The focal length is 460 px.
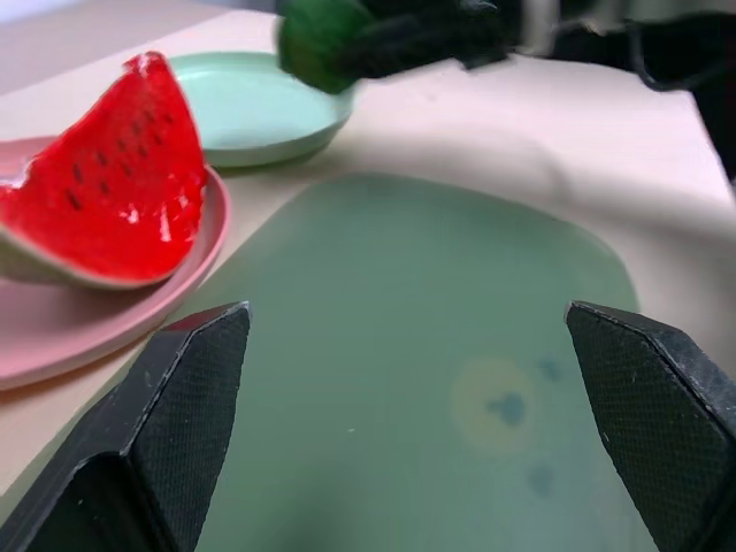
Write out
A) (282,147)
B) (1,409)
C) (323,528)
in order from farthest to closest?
(282,147)
(1,409)
(323,528)

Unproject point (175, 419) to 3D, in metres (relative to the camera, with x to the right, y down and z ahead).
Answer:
(-0.028, 0.021, 0.066)

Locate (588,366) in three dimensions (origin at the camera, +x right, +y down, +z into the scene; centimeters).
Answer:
(4.5, 1.8, 9.2)

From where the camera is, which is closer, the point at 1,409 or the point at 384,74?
the point at 1,409

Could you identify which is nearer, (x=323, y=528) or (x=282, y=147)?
(x=323, y=528)

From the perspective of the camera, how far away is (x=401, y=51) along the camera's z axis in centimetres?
21.6

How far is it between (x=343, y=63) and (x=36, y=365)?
0.193 metres

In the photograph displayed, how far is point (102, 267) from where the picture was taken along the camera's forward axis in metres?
0.188

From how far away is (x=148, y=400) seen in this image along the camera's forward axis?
6.1 cm

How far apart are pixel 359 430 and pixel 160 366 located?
0.123 meters

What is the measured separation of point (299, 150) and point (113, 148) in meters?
0.140

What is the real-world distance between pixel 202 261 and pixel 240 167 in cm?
11.3

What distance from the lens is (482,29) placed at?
20.6 centimetres

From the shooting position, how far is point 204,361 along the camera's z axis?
0.076m

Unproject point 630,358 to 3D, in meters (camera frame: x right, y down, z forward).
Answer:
(0.045, 0.014, 0.077)

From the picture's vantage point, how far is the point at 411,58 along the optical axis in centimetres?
21.8

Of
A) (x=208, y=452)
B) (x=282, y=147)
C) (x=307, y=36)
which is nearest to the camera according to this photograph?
(x=208, y=452)

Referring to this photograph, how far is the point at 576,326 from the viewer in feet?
0.320

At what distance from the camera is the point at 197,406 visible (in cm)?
7.3

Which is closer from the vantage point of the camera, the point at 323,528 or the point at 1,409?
the point at 323,528

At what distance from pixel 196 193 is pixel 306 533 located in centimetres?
19.1

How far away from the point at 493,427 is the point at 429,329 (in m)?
0.055

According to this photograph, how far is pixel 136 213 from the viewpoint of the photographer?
0.214 m
